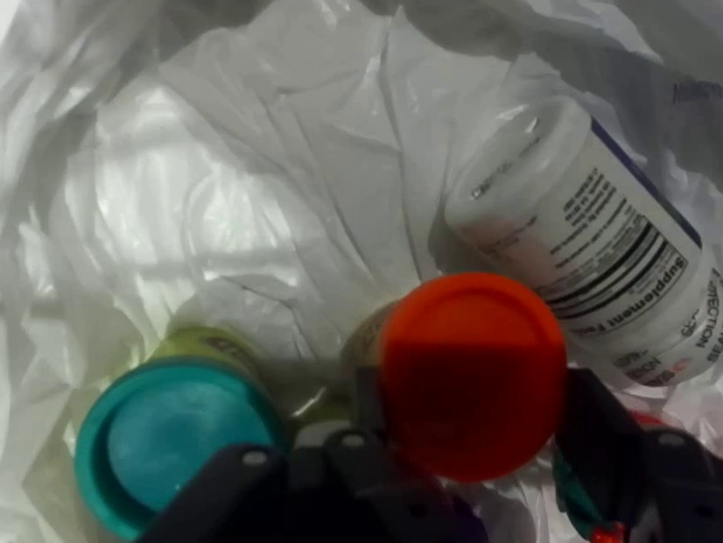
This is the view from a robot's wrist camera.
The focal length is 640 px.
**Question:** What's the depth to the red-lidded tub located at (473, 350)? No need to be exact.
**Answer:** 16 cm from the camera.

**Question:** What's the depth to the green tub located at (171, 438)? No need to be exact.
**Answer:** 15 cm from the camera.

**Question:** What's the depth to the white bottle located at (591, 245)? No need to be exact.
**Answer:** 16 cm from the camera.

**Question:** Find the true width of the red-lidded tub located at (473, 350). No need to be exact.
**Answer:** Around 5 cm, I'd say.

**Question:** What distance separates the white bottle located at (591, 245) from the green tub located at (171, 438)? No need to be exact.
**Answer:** Straight line: 11 cm.

